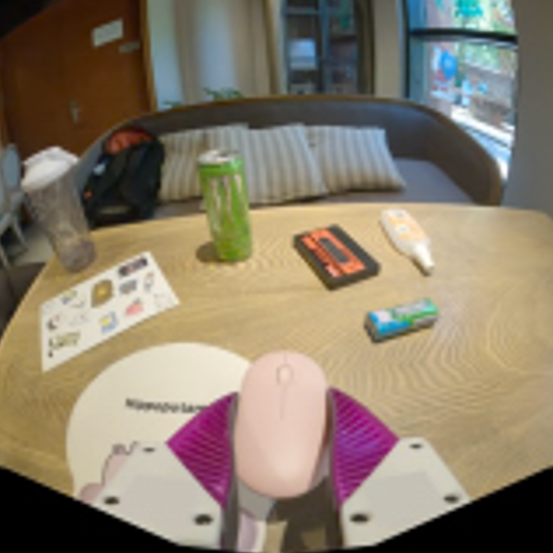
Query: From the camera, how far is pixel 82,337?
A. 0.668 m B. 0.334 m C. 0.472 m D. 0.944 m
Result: B. 0.334 m
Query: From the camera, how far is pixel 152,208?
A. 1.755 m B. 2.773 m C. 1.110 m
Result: C. 1.110 m
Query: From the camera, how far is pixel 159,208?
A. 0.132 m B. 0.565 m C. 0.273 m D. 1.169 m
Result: D. 1.169 m
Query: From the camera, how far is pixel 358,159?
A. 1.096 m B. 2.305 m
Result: A. 1.096 m
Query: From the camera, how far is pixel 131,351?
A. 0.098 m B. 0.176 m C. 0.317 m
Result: C. 0.317 m
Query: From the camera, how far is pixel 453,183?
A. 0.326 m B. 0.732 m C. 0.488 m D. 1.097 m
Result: D. 1.097 m
